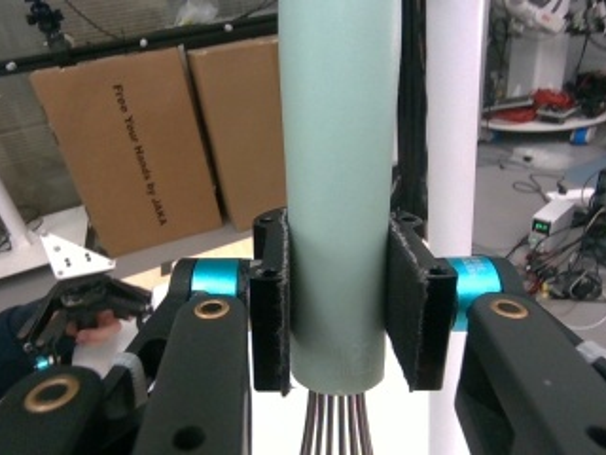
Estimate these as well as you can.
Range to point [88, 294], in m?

0.481 m.

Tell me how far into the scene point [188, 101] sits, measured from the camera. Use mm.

1886 mm.

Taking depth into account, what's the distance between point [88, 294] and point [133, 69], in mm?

1552 mm.

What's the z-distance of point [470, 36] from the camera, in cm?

15.7 cm.

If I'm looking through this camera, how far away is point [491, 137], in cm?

274.0 cm.

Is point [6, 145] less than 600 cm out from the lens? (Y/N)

Y.

